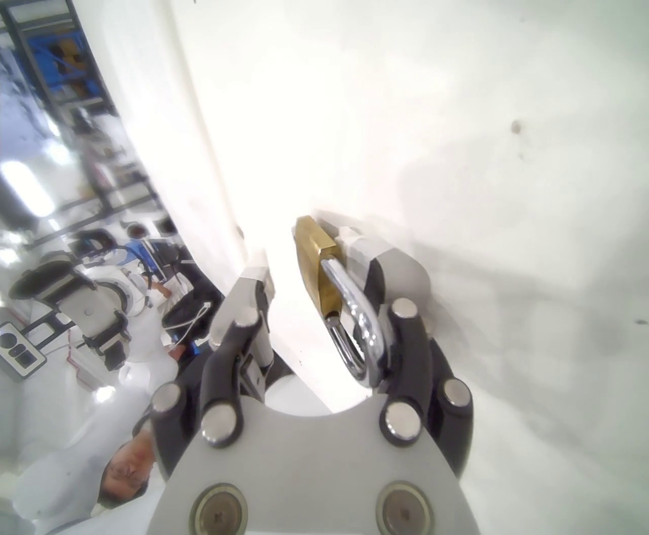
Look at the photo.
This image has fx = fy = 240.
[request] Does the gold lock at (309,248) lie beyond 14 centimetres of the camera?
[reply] No.
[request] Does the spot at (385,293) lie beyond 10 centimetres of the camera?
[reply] No.
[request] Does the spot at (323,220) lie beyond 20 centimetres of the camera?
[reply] No.
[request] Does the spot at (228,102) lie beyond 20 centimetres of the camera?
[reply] No.
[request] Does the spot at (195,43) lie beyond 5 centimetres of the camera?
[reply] Yes.
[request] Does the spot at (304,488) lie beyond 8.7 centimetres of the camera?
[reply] No.
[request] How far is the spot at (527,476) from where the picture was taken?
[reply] The spot at (527,476) sits about 9.6 centimetres away.
